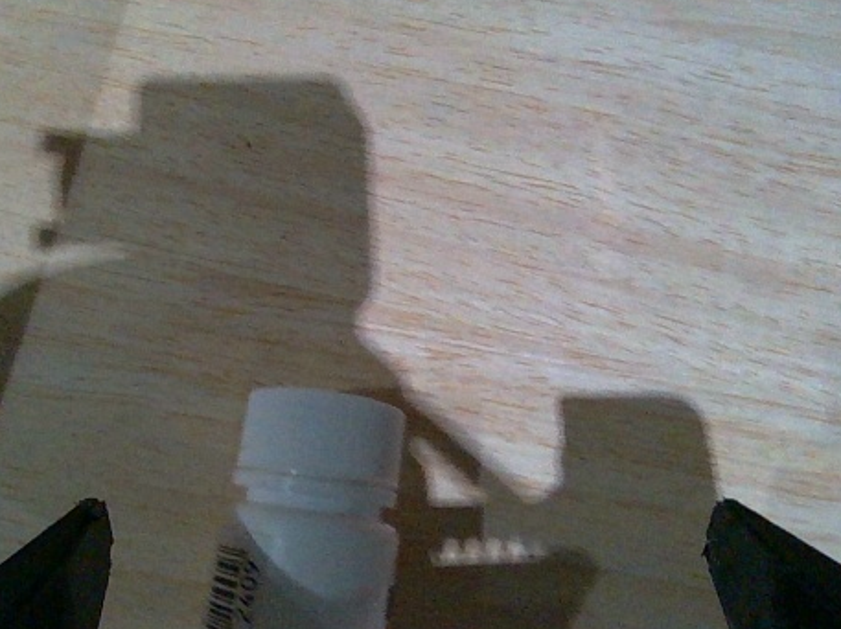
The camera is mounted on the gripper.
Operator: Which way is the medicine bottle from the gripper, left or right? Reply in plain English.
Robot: Aligning the TCP with the medicine bottle requires a shift to the left.
